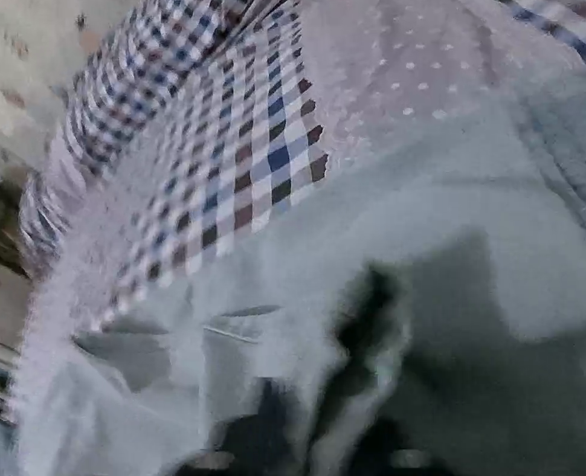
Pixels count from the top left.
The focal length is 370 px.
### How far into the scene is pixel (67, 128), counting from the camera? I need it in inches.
34.6 inches.

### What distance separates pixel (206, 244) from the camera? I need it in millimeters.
409 millimeters.

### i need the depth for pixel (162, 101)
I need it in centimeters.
84.5 centimeters.

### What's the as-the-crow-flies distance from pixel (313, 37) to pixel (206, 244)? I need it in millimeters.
375 millimeters.

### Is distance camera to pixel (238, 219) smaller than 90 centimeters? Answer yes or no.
Yes.

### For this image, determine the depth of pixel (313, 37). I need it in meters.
0.534 meters.

